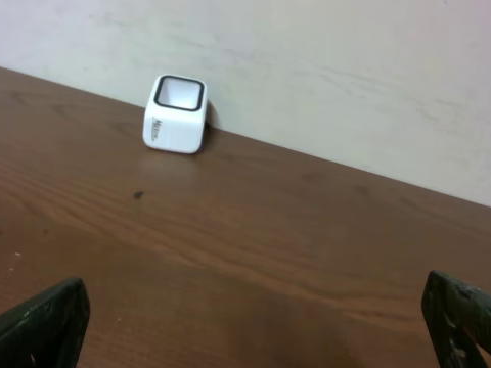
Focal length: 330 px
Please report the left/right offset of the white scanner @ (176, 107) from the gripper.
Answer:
11.3cm to the left or so.
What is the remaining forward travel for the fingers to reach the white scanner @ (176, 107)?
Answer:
About 42.7cm, forward only.
